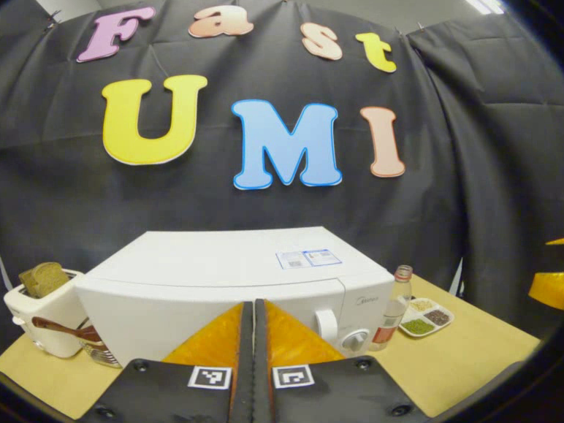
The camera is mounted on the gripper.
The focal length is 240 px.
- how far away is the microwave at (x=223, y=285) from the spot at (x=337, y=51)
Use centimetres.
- About 109.2 cm, straight-line.
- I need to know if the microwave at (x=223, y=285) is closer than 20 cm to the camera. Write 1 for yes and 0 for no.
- 0
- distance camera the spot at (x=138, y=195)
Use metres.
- It's roughly 0.595 m from the lens.
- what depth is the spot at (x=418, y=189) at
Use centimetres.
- The camera is 84.9 cm from the spot at (x=418, y=189).
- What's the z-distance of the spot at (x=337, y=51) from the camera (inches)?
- It's about 30.9 in away.
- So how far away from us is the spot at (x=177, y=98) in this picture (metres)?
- It's 0.602 m away.
